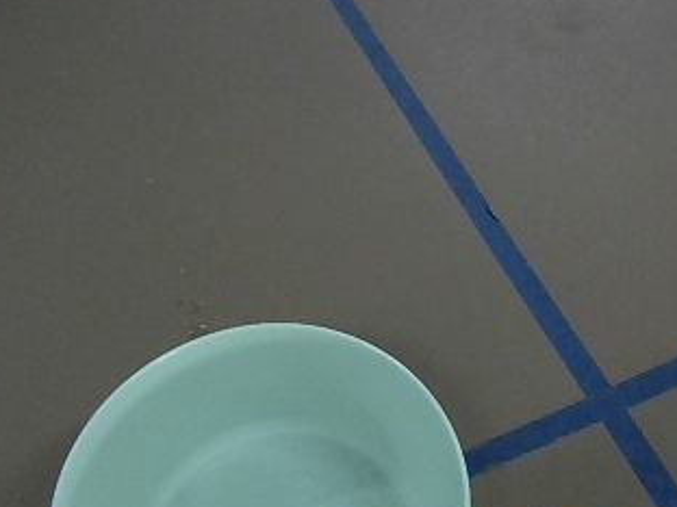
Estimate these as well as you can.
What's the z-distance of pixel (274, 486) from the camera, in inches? It's roughly 13.0 inches from the lens.
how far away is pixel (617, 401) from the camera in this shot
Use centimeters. Approximately 34.3 centimeters.
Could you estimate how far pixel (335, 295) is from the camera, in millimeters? Around 382 millimeters.
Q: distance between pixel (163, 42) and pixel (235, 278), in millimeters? 149 millimeters
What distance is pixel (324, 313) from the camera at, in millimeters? Its depth is about 378 millimeters.
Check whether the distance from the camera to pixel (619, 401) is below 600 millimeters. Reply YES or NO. YES
